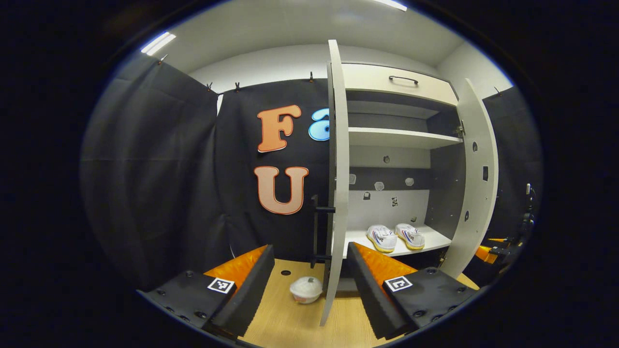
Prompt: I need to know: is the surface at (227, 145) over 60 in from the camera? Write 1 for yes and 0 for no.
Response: 0

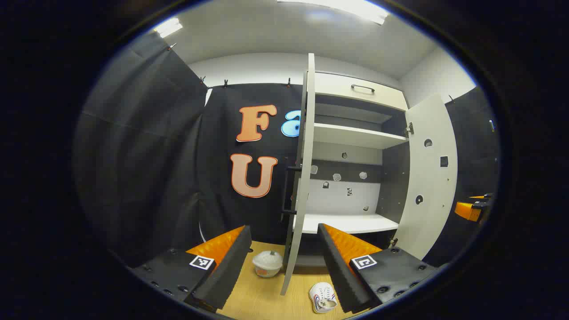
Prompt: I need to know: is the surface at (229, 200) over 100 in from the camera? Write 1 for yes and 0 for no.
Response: 0

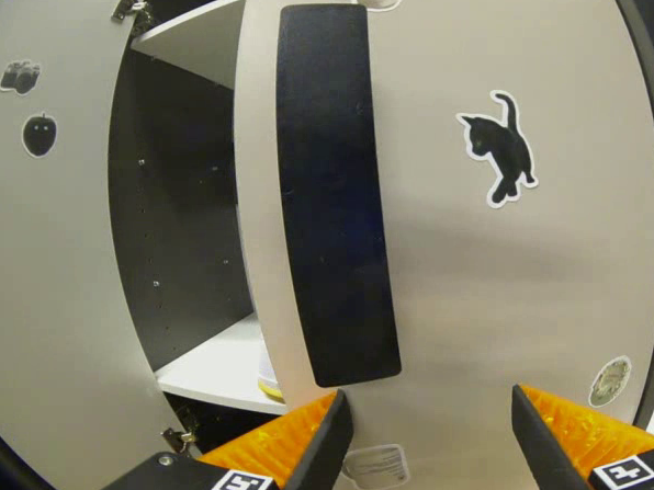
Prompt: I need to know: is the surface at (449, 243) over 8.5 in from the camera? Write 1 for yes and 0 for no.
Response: 0

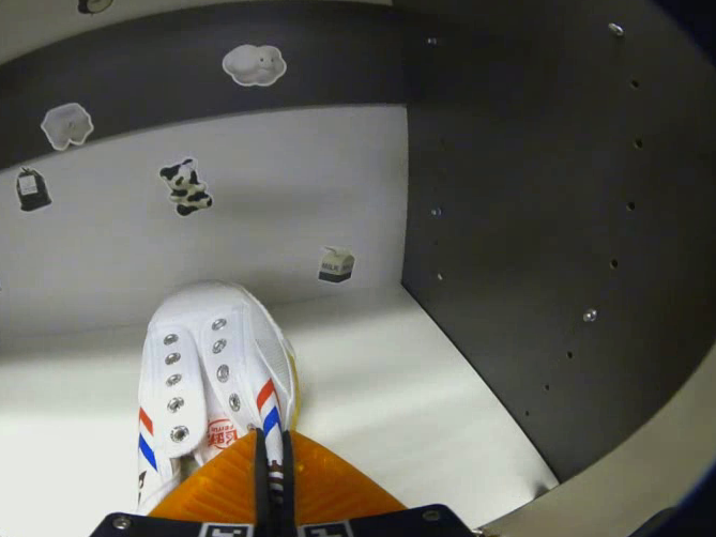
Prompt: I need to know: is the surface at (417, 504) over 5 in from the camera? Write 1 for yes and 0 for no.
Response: 1

